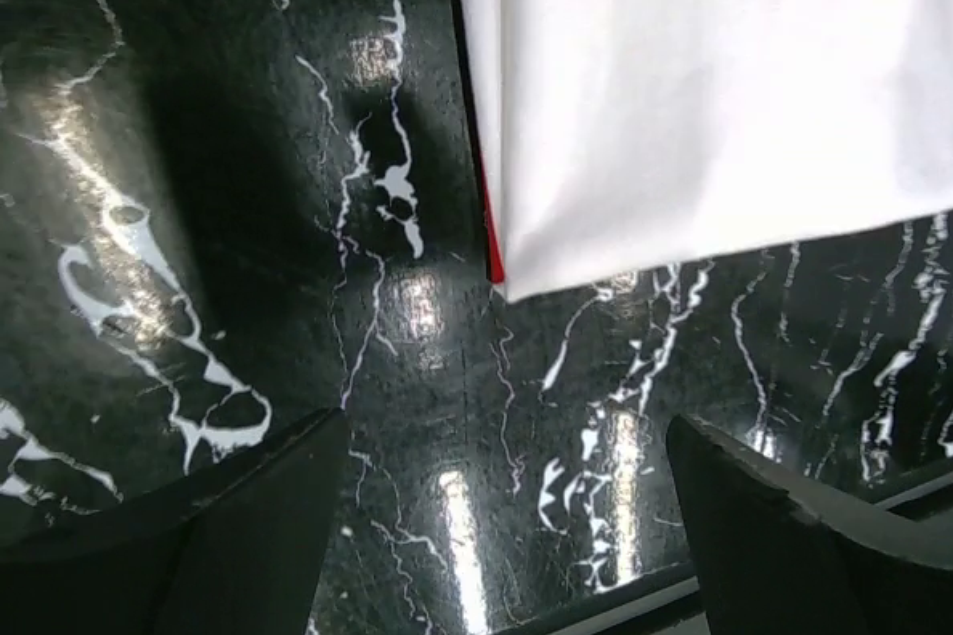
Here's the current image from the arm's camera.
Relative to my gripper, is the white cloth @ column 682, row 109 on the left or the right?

right

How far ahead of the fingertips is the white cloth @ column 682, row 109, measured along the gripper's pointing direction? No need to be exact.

roughly 3 inches

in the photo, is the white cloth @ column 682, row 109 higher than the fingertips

yes

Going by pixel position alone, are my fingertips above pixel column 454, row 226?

no

